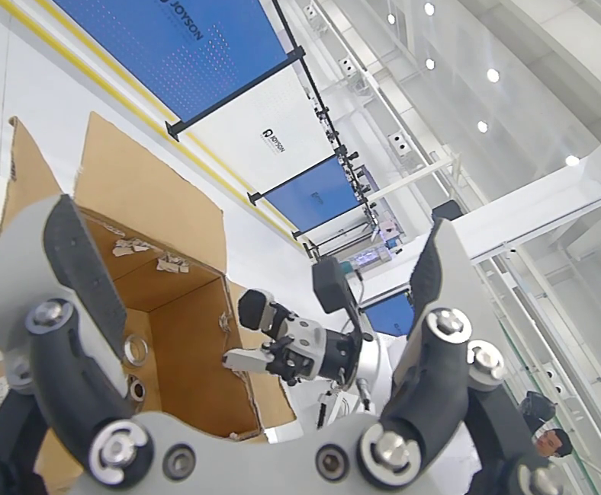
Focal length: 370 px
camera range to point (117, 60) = 6.5 ft.
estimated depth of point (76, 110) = 5.4 ft.
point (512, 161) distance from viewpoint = 27.4 ft.
